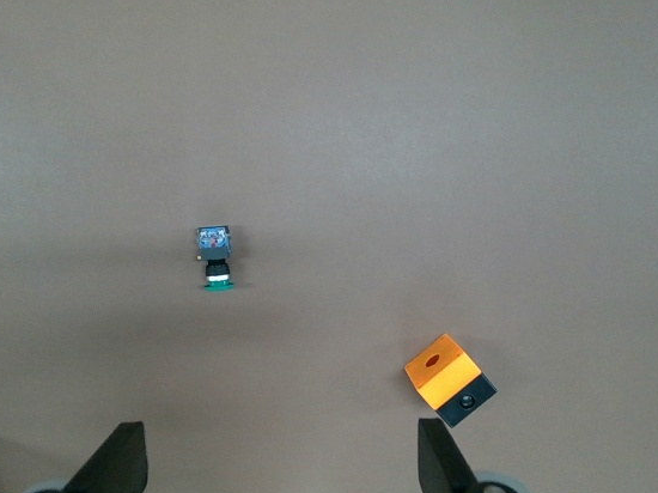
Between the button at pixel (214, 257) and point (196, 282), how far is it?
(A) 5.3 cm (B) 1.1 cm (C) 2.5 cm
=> A
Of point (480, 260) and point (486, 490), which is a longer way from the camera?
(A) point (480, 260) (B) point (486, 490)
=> A
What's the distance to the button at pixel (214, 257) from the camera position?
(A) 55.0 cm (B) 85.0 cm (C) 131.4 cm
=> A
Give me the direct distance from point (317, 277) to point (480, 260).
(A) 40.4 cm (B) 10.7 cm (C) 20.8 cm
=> C
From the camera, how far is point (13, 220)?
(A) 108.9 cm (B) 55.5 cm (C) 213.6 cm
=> B
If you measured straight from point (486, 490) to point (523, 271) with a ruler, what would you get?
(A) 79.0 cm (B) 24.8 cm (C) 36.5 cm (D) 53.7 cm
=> D
